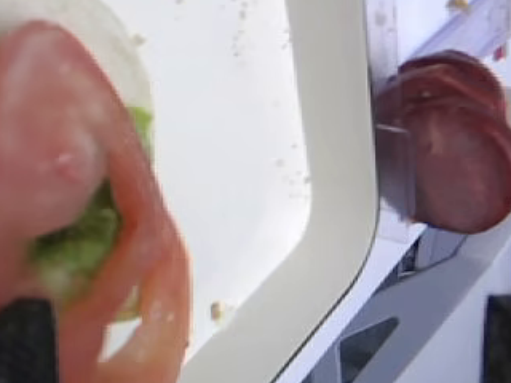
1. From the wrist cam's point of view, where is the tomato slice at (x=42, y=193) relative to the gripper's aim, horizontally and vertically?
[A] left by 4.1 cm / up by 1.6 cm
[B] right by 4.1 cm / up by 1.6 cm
A
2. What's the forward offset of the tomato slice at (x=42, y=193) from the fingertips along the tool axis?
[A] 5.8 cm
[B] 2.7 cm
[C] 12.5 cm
B
